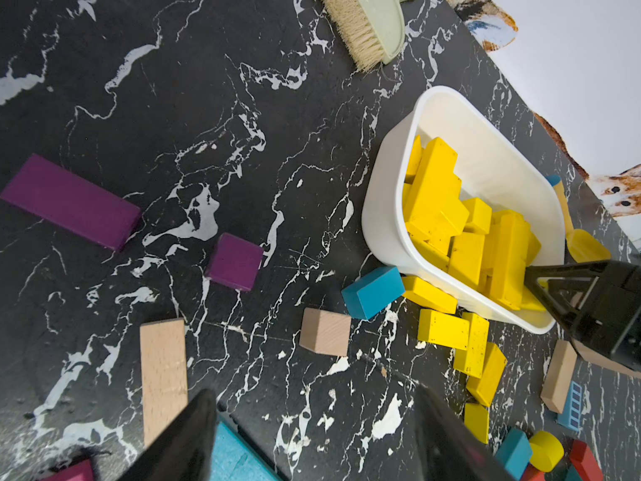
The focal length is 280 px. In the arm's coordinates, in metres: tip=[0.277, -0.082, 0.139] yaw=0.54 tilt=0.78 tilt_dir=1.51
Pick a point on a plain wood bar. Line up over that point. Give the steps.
Plain wood bar: pixel (163, 377)
Going straight down, the gripper lands at: (232, 342)
Gap right in the picture ≈ -0.043 m
Gap up in the picture ≈ -0.014 m
Picture right, in the arm's axes = (cos(yaw), sin(yaw)) = (cos(0.54), sin(0.54)) = (0.858, 0.514)
Picture up, in the arm's axes = (-sin(yaw), cos(yaw)) = (-0.514, 0.858)
Move = gap right × picture right + gap up × picture up = -0.043 × (0.858, 0.514) + (-0.014) × (-0.514, 0.858) = (-0.030, -0.034) m
New position = tip + move = (0.277, -0.082) + (-0.030, -0.034) = (0.247, -0.116) m
Distance to move = √((-0.030)² + (-0.034)²) = 0.045 m
Lined up already (within 0.02 m)? 0.045 ≥ 0.02, so no
